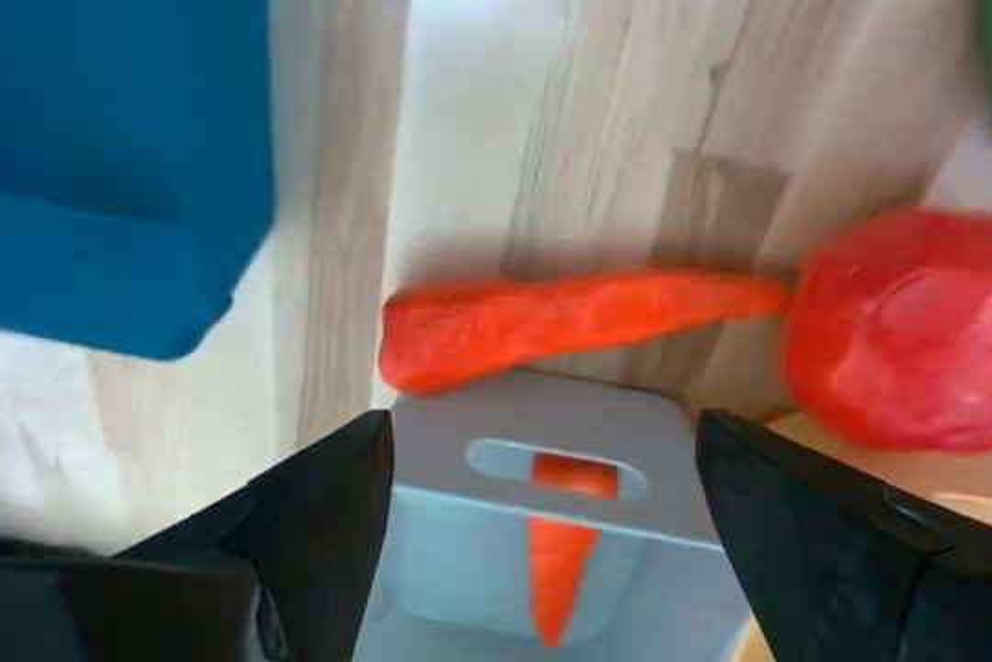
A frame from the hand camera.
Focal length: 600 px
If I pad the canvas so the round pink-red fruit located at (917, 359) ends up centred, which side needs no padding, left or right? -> left
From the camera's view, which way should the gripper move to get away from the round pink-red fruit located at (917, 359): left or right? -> left
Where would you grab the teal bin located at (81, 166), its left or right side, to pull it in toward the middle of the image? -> right
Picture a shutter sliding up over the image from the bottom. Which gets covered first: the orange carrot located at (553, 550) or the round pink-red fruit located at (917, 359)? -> the orange carrot
